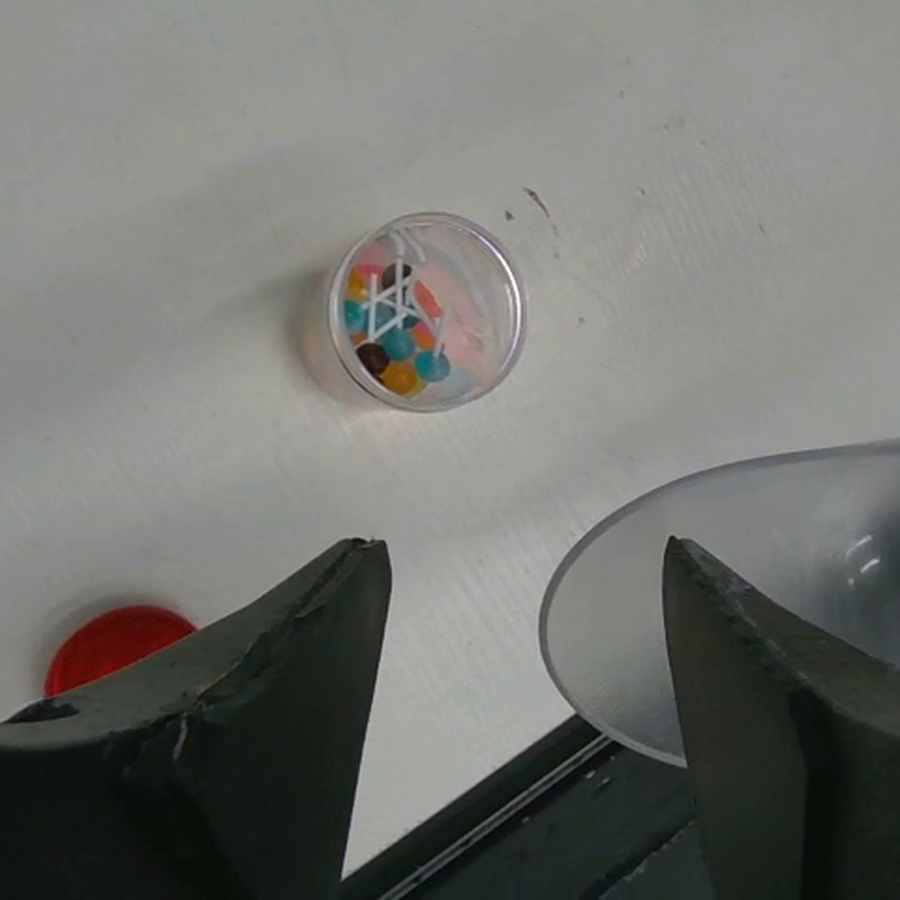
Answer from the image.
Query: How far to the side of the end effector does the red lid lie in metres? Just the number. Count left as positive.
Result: 0.163
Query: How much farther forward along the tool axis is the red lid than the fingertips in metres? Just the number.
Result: 0.075
